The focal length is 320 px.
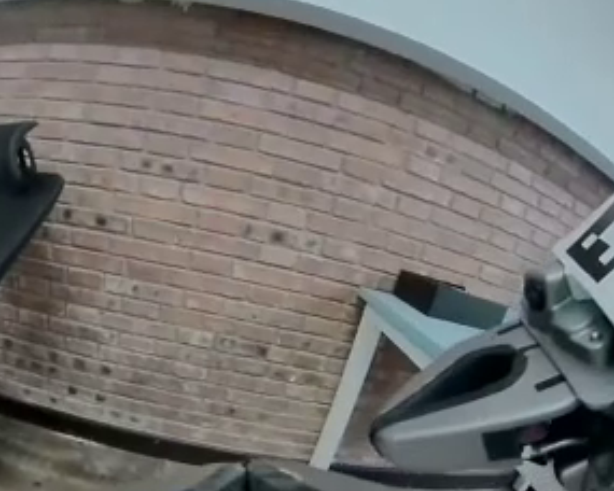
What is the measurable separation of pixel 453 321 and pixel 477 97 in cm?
71.1

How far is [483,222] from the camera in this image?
106.2 centimetres

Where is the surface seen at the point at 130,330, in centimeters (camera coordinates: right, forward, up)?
(-53.1, 86.3, -24.9)

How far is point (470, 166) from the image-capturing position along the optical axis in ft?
3.382

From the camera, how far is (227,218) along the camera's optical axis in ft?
2.933

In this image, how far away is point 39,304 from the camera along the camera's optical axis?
2.595 ft

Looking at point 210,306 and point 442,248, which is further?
point 442,248

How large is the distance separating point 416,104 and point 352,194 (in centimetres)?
34.4

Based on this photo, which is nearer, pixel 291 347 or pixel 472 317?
pixel 472 317

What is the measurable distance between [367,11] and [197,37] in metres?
0.451

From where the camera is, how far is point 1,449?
629 millimetres

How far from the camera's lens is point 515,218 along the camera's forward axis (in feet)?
3.575

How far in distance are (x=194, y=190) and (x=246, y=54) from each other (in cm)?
40.7

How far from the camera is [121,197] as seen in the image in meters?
0.824

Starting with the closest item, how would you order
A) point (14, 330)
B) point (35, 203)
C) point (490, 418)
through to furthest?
point (490, 418), point (35, 203), point (14, 330)

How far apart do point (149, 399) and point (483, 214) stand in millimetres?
1256

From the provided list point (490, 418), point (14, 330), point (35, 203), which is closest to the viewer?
point (490, 418)

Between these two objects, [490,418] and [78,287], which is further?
[78,287]

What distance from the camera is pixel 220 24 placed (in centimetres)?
83.3

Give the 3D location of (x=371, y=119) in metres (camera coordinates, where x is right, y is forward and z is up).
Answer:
(0.191, 0.950, 0.363)

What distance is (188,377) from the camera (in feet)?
3.007

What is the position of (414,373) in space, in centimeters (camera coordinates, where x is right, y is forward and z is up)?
(38.5, 107.1, -42.8)

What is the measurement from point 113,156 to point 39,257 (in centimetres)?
38.7
